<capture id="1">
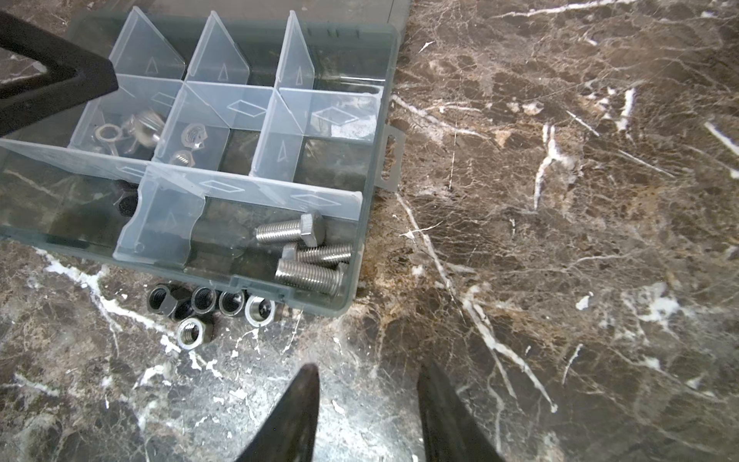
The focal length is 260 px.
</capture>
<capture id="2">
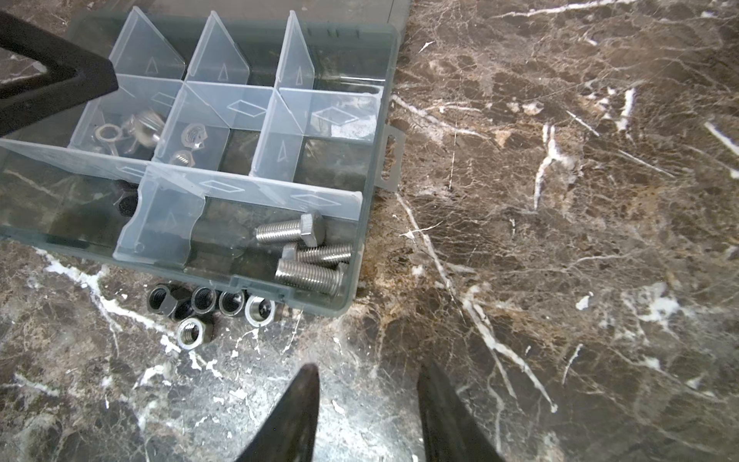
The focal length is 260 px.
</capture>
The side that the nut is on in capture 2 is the left.
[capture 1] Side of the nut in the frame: left.
